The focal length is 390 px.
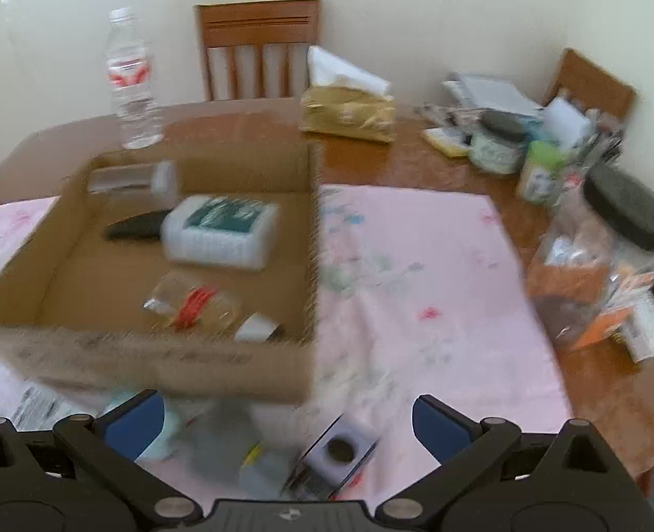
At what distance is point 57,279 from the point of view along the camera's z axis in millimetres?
298

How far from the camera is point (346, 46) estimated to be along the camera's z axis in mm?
1131

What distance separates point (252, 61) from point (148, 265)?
1027 millimetres

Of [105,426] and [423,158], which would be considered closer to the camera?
[105,426]

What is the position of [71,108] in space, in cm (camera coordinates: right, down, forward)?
(-93.0, -62.3, 113.2)

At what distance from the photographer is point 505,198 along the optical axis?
458 mm

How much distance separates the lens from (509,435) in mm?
78

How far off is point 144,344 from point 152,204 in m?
0.21

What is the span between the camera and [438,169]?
0.49 meters

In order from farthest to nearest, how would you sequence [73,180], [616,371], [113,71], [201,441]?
[113,71] → [73,180] → [616,371] → [201,441]

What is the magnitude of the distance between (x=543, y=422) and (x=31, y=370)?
39.6 centimetres

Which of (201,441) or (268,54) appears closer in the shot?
(201,441)

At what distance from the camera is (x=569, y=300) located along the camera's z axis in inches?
11.44

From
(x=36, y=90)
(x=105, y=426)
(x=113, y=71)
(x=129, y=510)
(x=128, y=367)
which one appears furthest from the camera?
(x=36, y=90)

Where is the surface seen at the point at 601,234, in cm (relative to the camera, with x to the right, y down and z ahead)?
(21.5, -3.0, 24.6)

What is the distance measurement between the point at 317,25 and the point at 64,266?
1.07 metres

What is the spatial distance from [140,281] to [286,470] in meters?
0.21

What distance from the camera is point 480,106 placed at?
0.99 metres

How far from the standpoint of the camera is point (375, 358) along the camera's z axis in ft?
0.93

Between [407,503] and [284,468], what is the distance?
0.485 ft

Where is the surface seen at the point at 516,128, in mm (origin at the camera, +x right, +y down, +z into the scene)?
(254, -187, 448)

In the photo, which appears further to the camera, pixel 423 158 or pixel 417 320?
pixel 423 158

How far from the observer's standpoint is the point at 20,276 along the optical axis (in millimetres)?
244
